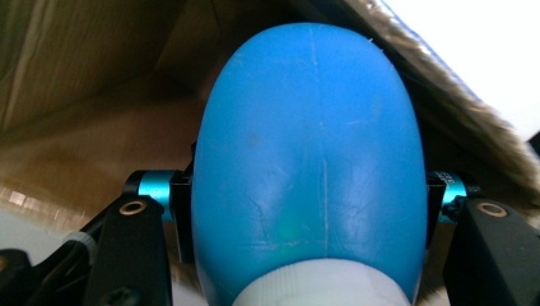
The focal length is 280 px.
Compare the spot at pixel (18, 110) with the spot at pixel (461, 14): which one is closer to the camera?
the spot at pixel (18, 110)
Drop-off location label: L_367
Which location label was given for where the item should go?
L_367
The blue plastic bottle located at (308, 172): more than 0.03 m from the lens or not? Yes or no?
yes
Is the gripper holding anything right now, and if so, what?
Yes, it is holding a blue plastic bottle with a white part at one end.
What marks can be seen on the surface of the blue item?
faint scratches and a seam line
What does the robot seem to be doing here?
moving an item into or out of a box
